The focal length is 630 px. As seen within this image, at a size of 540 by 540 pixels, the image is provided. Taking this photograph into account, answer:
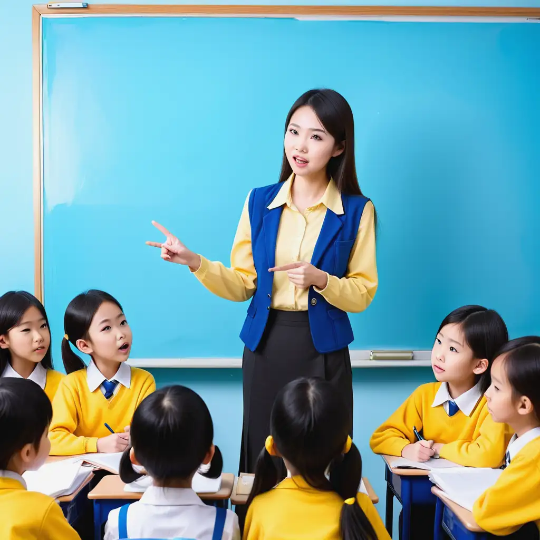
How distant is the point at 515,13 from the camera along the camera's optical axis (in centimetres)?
268

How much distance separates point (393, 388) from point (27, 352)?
5.03 feet

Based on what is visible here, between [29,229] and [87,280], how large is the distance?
13.1 inches

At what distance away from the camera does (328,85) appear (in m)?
2.67

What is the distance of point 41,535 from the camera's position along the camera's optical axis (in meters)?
1.25

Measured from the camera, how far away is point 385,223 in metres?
2.71

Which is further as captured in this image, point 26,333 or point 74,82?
point 74,82

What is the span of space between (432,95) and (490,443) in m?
1.52

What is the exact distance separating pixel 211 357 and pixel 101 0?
158 cm

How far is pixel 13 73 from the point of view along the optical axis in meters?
2.67

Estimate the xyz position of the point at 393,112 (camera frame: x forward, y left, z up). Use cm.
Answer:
(267, -52, 67)

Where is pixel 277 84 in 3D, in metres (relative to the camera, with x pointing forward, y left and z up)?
(2.66, -0.03, 0.79)

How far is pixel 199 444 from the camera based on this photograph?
4.36 ft

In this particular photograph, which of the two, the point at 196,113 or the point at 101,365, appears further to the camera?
the point at 196,113

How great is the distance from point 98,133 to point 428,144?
4.63ft

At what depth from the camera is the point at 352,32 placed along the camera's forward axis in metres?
2.65

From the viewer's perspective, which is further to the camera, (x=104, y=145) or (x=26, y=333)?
(x=104, y=145)

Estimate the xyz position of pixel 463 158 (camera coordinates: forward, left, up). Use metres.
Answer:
(2.70, -0.83, 0.48)

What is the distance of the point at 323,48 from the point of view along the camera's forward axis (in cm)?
265

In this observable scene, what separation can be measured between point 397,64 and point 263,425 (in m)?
1.61

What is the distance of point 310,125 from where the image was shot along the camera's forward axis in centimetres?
198
